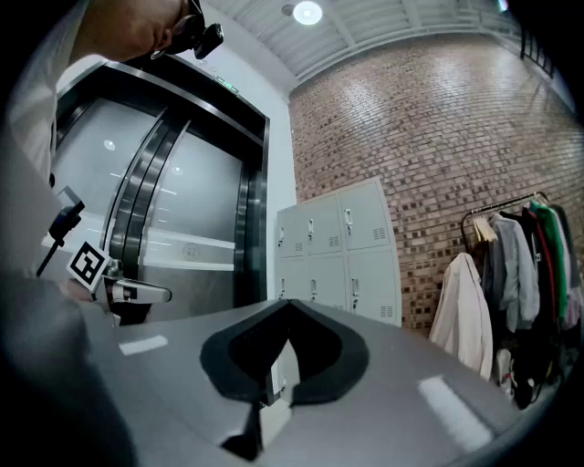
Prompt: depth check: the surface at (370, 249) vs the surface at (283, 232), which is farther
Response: surface at (283, 232)

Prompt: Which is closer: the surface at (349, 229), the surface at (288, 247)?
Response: surface at (349, 229)

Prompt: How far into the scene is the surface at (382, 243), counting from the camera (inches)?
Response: 26.4

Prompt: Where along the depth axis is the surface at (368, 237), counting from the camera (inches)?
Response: 28.7

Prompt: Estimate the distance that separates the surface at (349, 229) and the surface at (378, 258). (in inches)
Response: 9.4

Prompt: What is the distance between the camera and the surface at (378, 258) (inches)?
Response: 26.7

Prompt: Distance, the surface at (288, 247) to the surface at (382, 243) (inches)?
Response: 27.6

